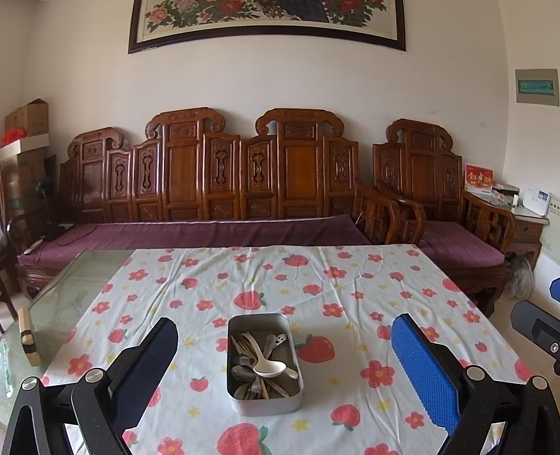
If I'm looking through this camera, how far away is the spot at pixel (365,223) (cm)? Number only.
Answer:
138.2
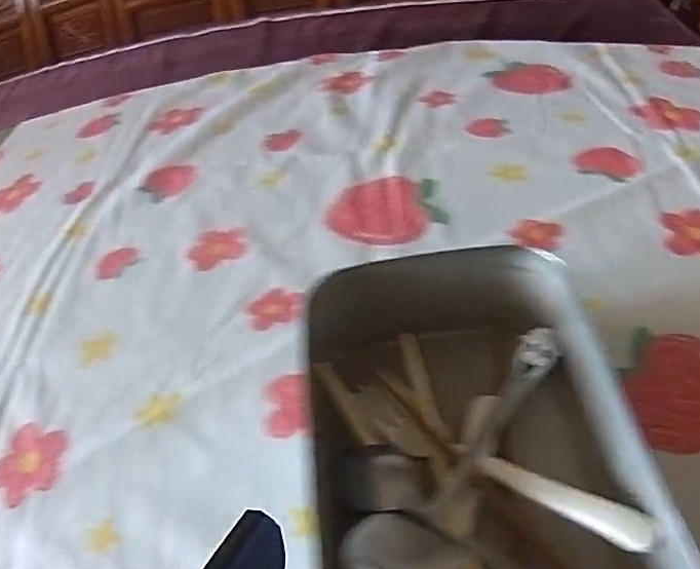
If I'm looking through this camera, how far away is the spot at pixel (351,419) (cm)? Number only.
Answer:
28.0
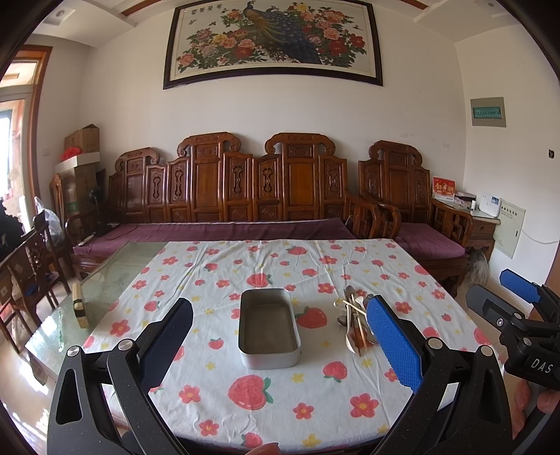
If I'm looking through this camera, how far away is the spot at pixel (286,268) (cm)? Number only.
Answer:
74.0
